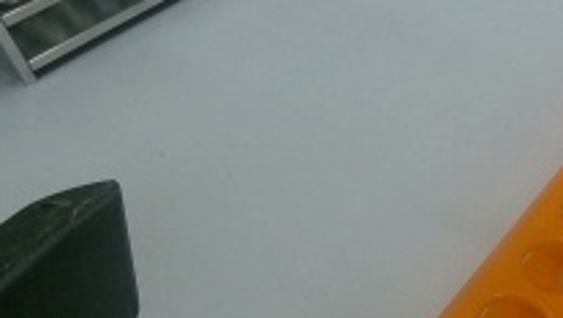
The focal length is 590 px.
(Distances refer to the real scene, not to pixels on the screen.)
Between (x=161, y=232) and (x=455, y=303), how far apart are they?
0.15 metres

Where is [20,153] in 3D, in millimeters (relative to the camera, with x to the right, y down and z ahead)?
(-135, -2, 337)

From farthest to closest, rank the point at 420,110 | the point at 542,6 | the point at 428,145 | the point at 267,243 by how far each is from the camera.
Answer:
the point at 542,6
the point at 420,110
the point at 428,145
the point at 267,243

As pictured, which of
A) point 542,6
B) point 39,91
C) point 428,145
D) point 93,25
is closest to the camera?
point 428,145

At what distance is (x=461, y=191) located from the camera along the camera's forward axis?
0.24 m

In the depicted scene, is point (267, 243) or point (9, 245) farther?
point (267, 243)

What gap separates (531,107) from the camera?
0.28 metres

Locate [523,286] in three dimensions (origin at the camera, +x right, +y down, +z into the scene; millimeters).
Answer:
(64, 34, 147)

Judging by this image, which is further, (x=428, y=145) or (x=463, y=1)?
(x=463, y=1)

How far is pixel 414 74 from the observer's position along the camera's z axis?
31.9cm

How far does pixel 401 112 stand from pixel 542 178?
0.08 metres

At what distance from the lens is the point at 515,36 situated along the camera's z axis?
32.6 cm

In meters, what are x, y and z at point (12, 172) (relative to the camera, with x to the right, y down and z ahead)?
(-0.135, 0.008, 0.326)

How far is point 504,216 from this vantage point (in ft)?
0.76

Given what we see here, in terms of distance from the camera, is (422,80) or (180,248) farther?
(422,80)

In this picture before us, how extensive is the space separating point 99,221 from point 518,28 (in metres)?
0.31

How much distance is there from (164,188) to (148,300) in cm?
6.5

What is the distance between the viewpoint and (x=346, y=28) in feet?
1.21

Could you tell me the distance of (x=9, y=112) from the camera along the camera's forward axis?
1.220 feet

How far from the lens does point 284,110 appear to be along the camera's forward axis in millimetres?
318

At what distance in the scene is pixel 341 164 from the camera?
0.903 ft

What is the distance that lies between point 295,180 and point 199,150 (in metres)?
0.06

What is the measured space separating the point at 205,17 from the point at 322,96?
0.14m
